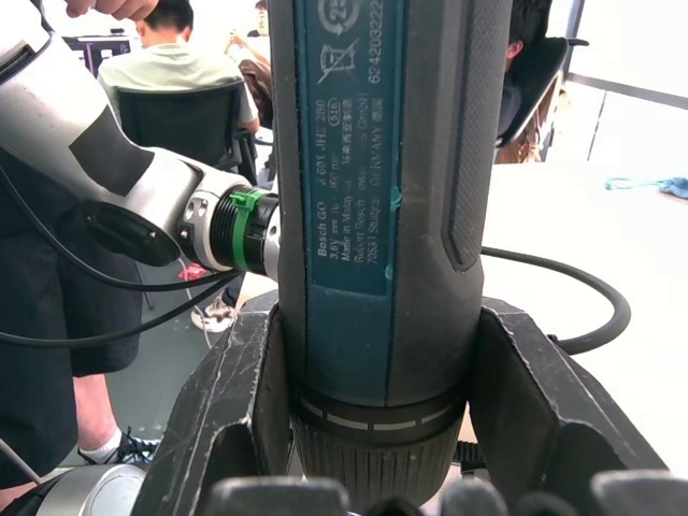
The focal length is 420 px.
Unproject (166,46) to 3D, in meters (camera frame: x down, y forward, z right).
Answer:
(-0.585, 1.187, -0.505)

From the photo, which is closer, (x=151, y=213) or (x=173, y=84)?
(x=151, y=213)

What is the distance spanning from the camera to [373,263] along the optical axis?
6.4cm

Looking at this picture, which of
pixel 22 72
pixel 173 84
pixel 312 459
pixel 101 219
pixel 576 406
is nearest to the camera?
pixel 576 406

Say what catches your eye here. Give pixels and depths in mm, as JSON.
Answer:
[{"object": "electric screwdriver", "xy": [371, 161], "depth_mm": 60}]

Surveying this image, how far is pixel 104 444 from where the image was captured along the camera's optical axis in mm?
898

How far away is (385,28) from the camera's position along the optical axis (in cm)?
5.6

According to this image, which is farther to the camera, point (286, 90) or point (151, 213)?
point (151, 213)

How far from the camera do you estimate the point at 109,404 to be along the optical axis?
0.900 meters

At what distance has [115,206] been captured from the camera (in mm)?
251

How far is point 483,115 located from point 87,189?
0.251 meters

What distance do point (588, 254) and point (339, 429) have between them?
0.415 meters

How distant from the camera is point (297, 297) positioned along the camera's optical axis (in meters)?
0.071

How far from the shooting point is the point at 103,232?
10.43 inches

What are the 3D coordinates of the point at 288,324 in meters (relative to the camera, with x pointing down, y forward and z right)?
(0.013, 0.076, -0.010)

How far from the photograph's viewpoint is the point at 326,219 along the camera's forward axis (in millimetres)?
64

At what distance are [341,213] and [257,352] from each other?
26mm

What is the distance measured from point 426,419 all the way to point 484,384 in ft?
0.042
